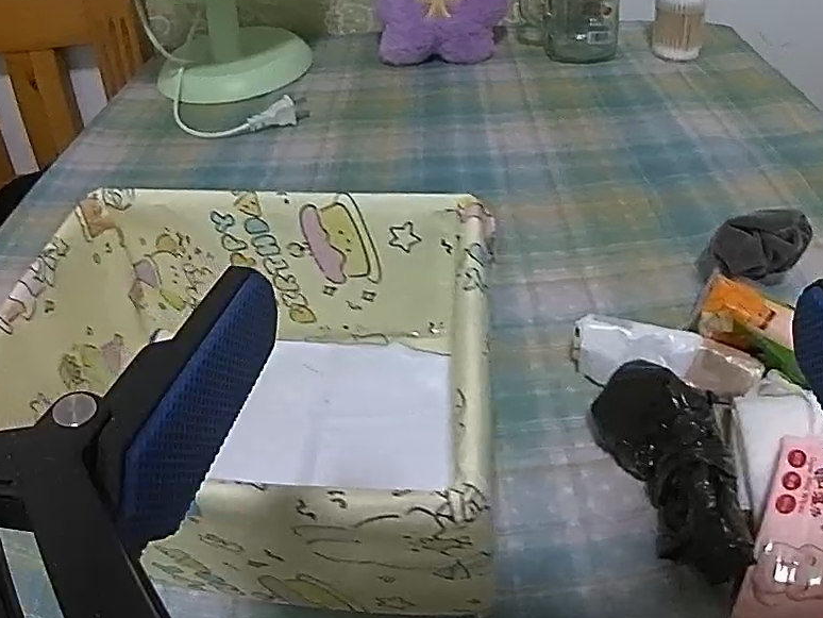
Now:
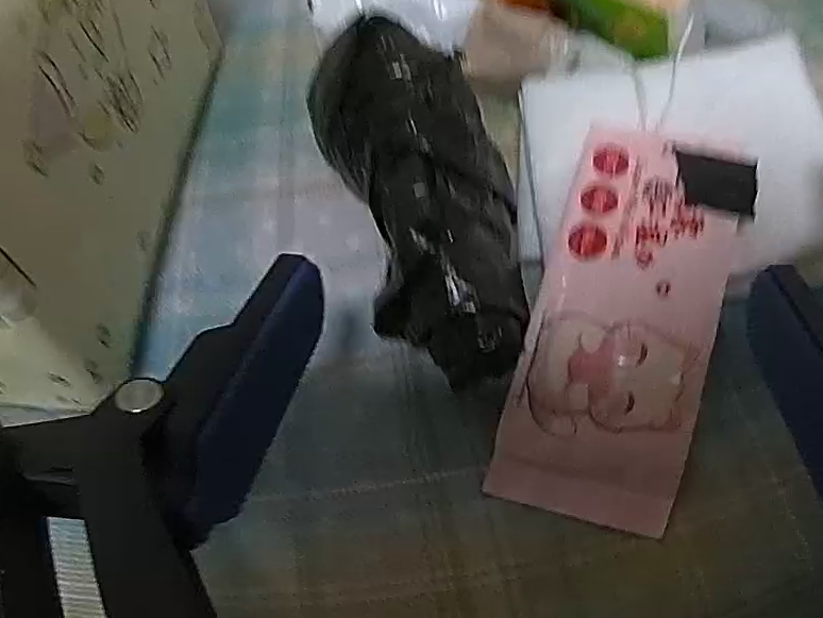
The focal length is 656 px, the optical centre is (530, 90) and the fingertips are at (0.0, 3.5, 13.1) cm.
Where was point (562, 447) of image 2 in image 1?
[769, 610]
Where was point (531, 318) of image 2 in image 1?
[755, 545]
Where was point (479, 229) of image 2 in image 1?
[733, 502]
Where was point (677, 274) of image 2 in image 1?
out of view
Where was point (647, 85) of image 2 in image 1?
[813, 407]
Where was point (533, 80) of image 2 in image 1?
[741, 399]
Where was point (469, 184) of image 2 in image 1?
[728, 478]
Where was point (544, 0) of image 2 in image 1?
[745, 344]
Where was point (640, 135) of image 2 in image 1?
[811, 441]
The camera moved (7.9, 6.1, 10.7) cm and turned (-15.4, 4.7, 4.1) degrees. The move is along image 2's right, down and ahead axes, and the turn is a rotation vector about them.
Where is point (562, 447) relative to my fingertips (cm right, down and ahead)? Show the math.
Match in image 1: (769, 610)
Lens distortion: too large to triangulate
Depth by eye: about 12.1 cm
Right of the camera: about 0.7 cm
Down from the camera: about 7.4 cm
Offset = (right, down, depth) - fingertips = (0.7, 7.4, 12.1) - (0.0, 3.5, 13.1) = (0.7, 3.9, -1.0) cm
Between the fingers? no
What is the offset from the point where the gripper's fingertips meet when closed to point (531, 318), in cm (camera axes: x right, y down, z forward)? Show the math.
Match in image 1: (755, 545)
Lens distortion: too large to triangulate
Depth by eye: about 13.5 cm
Right of the camera: about 0.0 cm
Down from the camera: about 4.9 cm
Offset = (right, down, depth) - fingertips = (0.0, 4.9, 13.5) - (0.0, 3.5, 13.1) = (0.0, 1.4, 0.4) cm
Between the fingers? maybe
